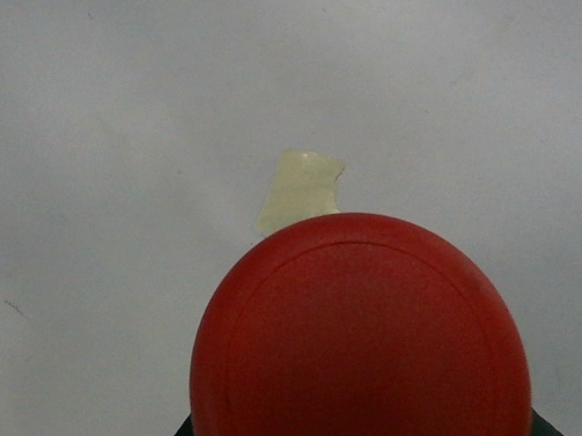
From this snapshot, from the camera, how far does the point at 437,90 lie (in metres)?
0.143

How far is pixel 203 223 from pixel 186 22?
0.263ft

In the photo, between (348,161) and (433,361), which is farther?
(348,161)

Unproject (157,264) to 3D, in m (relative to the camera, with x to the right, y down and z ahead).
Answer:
(-0.039, 0.014, 0.140)

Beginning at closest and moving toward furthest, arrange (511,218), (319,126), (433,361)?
(433,361)
(511,218)
(319,126)

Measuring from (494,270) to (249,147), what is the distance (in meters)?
0.080

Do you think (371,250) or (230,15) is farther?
(230,15)

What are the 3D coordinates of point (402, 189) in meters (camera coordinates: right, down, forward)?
(0.032, -0.008, 0.134)

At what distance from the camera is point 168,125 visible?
0.157 metres

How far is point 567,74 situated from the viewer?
5.37 inches

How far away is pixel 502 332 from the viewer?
0.061 meters

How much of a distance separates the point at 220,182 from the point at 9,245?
72 millimetres

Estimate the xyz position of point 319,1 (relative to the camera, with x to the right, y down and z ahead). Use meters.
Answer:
(0.010, -0.076, 0.163)

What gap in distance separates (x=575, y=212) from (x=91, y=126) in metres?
0.153

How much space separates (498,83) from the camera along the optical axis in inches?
5.50

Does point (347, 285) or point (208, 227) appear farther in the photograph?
point (208, 227)

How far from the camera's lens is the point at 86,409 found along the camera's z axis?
12.9 centimetres

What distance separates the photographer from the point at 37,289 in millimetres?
145

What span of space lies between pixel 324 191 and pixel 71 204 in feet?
0.271

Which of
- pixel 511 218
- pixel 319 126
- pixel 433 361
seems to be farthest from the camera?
pixel 319 126

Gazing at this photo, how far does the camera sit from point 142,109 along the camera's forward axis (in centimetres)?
16.1

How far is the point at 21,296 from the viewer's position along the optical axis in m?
0.145
